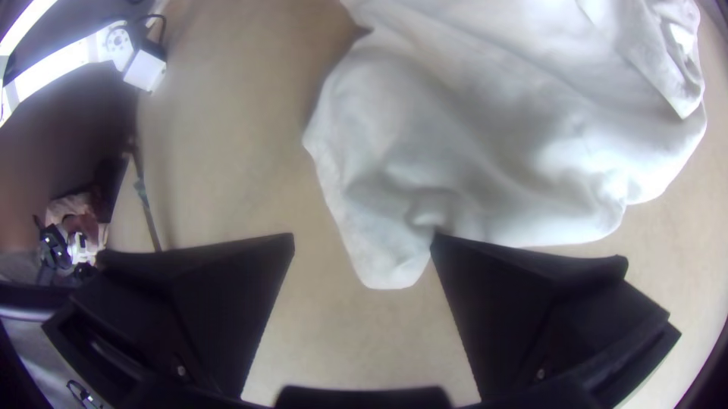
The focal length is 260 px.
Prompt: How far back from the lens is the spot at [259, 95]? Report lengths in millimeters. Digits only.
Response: 190

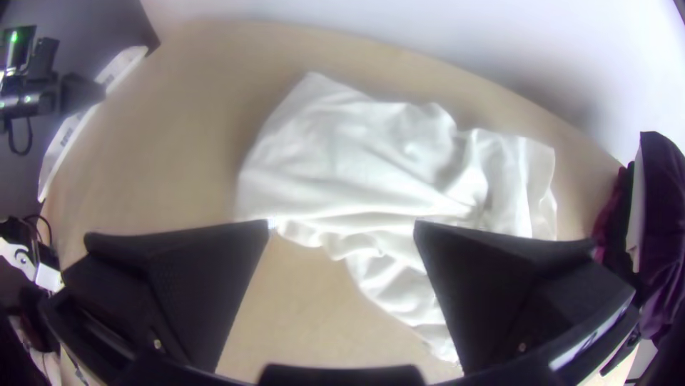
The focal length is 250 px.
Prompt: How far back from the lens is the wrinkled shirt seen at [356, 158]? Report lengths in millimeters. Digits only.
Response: 179

